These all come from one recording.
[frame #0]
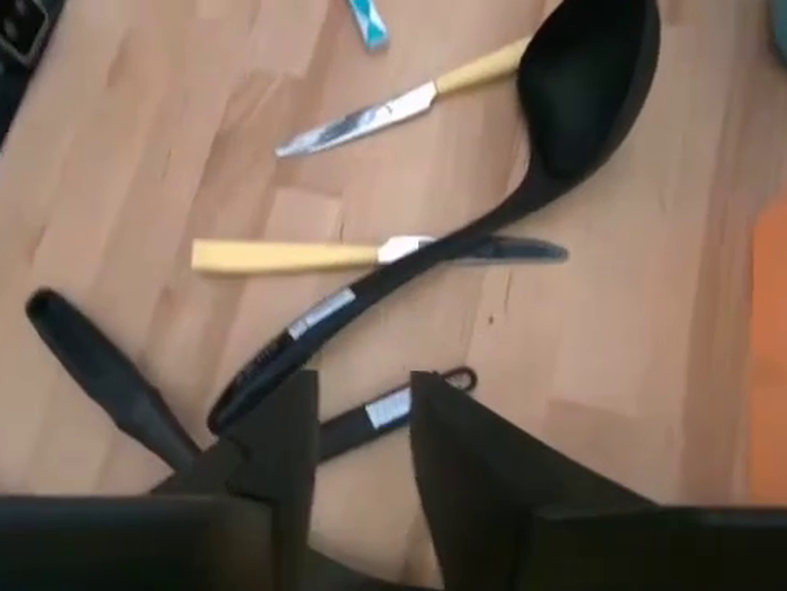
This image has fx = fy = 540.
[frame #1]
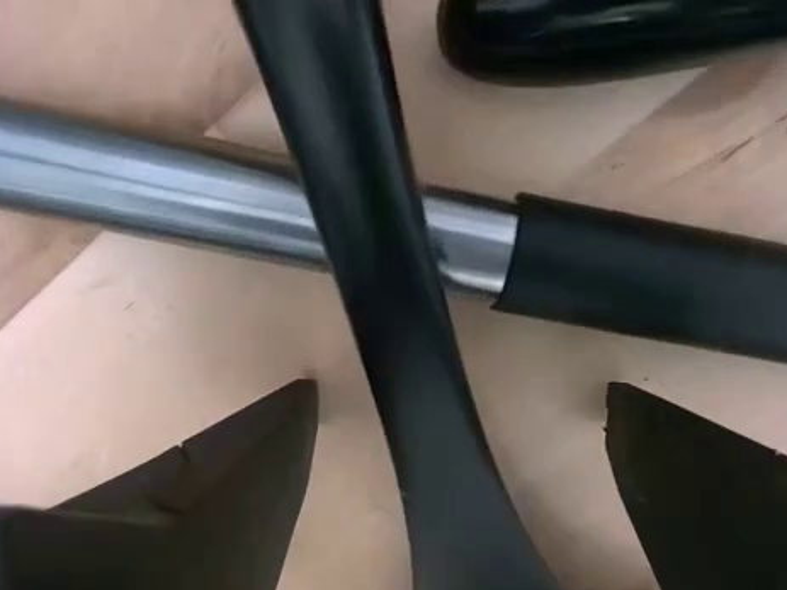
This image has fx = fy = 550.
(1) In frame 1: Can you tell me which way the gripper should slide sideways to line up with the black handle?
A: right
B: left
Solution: A
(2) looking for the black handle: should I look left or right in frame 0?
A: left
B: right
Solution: A
